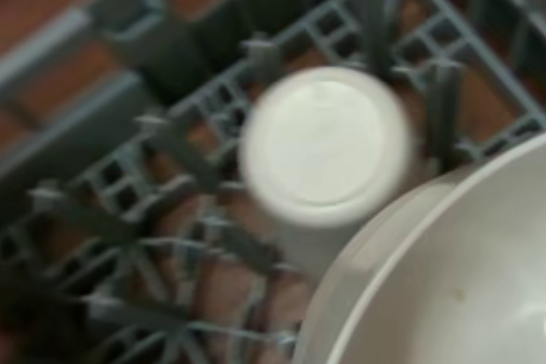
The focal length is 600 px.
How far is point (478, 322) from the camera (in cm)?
14.7
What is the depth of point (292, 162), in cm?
20.4
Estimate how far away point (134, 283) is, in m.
0.319
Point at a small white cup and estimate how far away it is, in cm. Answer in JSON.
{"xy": [329, 168], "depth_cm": 20.1}
